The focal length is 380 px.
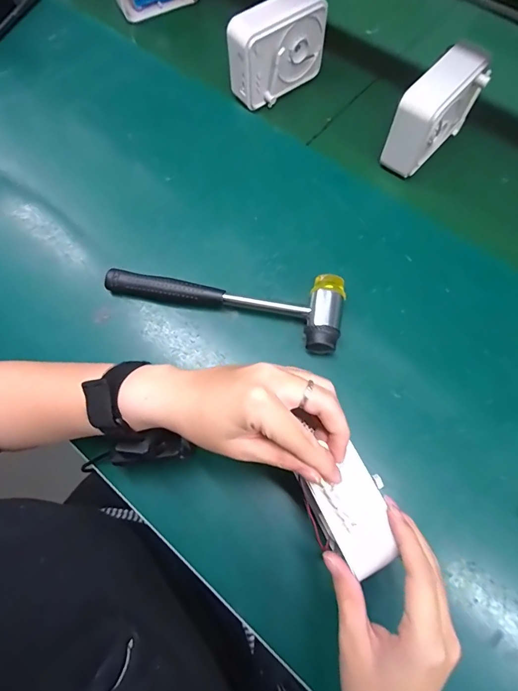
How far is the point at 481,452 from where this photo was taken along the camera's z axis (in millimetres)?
356

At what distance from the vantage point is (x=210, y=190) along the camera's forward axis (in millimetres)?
476

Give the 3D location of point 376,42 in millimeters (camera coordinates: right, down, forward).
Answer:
(173, -446, 565)

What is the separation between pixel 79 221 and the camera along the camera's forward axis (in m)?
0.47

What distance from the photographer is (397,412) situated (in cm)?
37.7

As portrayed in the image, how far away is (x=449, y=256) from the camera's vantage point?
435 mm

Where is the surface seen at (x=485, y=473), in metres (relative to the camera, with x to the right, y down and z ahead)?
(0.207, 0.117, 0.350)

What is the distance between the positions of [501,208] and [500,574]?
0.41 m

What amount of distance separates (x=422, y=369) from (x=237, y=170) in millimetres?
327

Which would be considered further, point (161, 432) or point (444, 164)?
point (444, 164)

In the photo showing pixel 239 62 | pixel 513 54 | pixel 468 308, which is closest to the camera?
pixel 468 308

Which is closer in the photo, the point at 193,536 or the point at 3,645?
the point at 3,645

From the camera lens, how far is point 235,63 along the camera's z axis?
1.590 feet

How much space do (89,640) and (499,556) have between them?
0.32 metres

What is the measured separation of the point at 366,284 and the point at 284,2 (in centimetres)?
35.7

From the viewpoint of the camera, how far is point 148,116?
52.0 centimetres

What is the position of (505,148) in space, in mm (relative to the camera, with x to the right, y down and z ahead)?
(312, -249, 486)

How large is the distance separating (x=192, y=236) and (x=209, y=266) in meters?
0.05

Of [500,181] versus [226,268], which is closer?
[226,268]

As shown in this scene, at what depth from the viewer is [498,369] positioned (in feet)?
1.26

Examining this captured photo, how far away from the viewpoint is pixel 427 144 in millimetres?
450

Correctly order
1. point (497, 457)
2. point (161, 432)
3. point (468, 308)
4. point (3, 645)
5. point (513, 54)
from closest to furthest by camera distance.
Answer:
point (3, 645)
point (161, 432)
point (497, 457)
point (468, 308)
point (513, 54)

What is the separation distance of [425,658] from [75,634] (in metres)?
0.19
